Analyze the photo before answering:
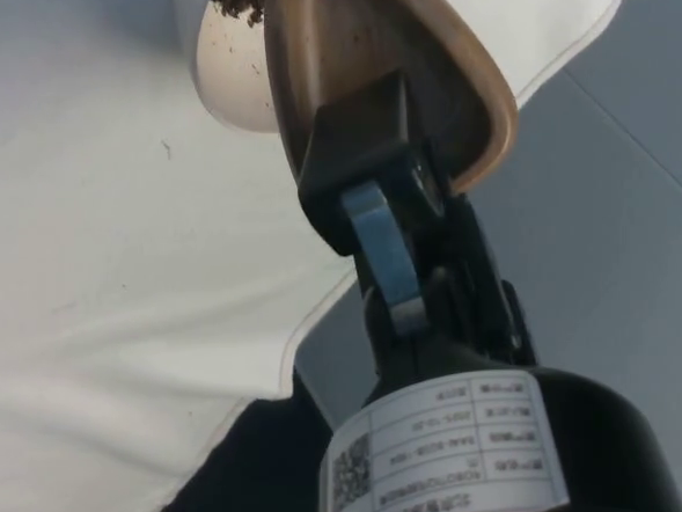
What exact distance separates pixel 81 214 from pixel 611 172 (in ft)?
3.139

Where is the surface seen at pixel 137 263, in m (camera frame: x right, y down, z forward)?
(-0.129, 0.005, 0.447)

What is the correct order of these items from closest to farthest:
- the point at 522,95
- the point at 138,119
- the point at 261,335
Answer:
the point at 138,119 → the point at 522,95 → the point at 261,335

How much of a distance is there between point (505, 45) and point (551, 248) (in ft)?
2.527

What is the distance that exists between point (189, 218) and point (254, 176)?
0.158 feet

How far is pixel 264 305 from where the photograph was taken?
0.589 meters

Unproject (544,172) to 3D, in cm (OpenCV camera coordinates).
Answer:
(34.2, -14.1, 119.5)

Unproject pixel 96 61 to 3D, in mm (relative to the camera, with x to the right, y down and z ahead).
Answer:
(-108, -86, 315)

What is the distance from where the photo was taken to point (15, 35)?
28.5 centimetres

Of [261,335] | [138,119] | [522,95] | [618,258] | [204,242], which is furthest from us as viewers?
[618,258]

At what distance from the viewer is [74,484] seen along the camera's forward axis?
0.669 metres

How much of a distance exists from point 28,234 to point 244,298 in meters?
0.210

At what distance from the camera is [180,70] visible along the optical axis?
34.4 centimetres

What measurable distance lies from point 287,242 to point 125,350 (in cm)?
14.5

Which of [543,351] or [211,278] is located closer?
[211,278]

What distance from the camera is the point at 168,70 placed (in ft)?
1.114

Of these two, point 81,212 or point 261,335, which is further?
point 261,335

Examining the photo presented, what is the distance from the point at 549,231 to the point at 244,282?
786 mm

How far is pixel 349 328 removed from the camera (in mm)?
1426

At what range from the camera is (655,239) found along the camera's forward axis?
1.116 metres

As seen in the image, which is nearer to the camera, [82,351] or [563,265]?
[82,351]

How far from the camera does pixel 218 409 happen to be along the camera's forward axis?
2.359 ft

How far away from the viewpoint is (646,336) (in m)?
1.129
